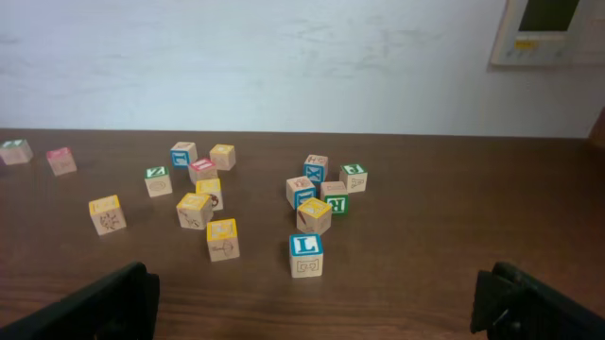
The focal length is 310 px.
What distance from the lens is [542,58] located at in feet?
1.788

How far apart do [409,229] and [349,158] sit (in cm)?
19.4

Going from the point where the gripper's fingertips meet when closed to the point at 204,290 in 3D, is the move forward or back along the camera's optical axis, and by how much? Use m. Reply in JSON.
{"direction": "forward", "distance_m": 0.201}

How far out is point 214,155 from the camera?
1.616 feet

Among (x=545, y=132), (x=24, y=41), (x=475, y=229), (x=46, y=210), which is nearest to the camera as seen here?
(x=475, y=229)

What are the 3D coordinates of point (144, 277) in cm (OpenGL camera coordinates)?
(-4.4, -3.0, -8.6)

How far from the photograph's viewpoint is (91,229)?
372 mm

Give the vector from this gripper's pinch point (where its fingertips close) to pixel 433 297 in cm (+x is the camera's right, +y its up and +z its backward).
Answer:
(12.7, -8.7, -19.4)

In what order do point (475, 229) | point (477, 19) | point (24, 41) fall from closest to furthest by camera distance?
point (475, 229) → point (477, 19) → point (24, 41)

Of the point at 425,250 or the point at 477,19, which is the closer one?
the point at 425,250

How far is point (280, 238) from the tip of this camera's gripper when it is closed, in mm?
270

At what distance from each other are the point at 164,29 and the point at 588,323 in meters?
0.635

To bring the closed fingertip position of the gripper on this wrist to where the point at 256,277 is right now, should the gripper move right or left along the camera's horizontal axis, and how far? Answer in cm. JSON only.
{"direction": "left", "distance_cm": 4.4}

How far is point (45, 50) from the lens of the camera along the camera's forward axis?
0.568 meters

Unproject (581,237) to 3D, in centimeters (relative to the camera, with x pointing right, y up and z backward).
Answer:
(33.9, -8.2, -36.5)

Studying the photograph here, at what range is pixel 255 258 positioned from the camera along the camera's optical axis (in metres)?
0.333

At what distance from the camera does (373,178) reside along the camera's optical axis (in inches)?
18.95

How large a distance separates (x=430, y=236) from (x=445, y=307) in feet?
0.326

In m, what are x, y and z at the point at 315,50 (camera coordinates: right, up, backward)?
(0.028, 0.216, -0.557)

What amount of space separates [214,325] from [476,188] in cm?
40.6

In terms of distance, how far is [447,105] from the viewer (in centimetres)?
60.3

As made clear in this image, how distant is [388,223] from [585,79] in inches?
20.41

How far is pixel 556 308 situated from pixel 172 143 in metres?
0.613

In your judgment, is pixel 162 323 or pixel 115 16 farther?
pixel 115 16

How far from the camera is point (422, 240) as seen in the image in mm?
358

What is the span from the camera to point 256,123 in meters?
0.634

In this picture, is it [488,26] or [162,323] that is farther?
[488,26]
